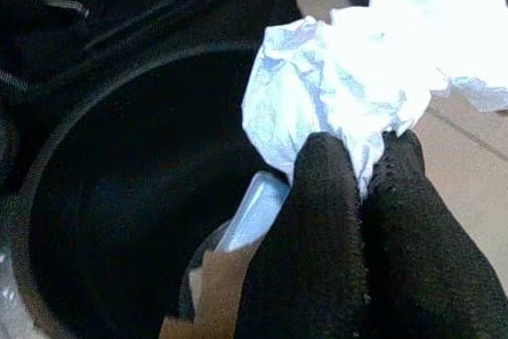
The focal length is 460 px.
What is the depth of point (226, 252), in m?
0.445
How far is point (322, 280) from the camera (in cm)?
5.7
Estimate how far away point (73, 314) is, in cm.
28.1
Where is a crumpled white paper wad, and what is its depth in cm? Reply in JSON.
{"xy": [397, 77], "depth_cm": 10.1}
